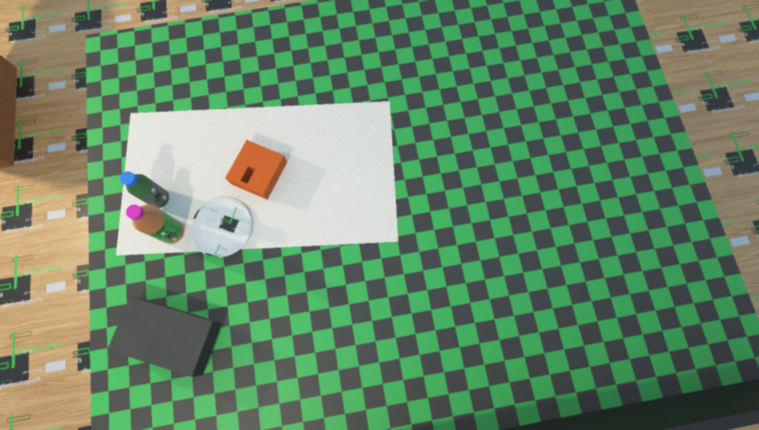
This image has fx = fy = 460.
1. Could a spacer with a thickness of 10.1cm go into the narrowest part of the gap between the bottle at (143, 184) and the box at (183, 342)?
Yes
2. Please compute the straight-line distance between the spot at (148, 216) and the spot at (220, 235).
17.8cm
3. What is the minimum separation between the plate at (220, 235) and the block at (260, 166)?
3.3cm
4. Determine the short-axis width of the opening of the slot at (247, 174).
1.9cm
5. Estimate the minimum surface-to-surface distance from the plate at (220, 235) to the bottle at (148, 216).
1.8cm
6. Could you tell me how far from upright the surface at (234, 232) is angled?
90°
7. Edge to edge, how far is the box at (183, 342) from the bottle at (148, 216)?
13.2cm
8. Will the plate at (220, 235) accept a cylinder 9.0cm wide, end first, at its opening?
Yes
